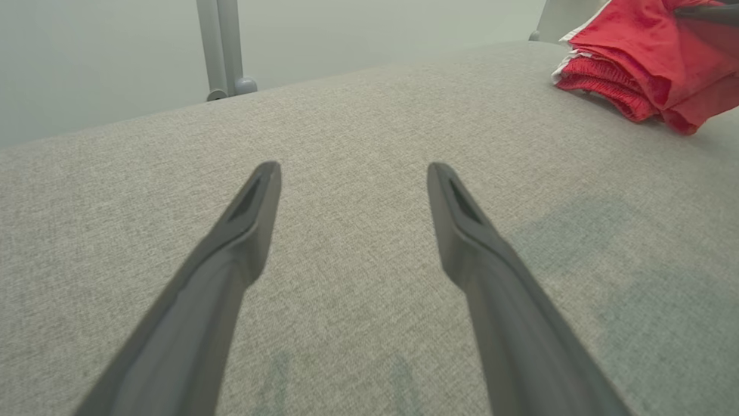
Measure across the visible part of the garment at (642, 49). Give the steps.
Real size ≈ 15.1 cm
Edge pixels: (602, 9), (709, 116)
Size in pixels = √((709 - 602)² + (116 - 9)²) = 151 px
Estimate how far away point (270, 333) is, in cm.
15.3
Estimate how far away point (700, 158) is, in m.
0.308
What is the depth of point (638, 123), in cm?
35.1
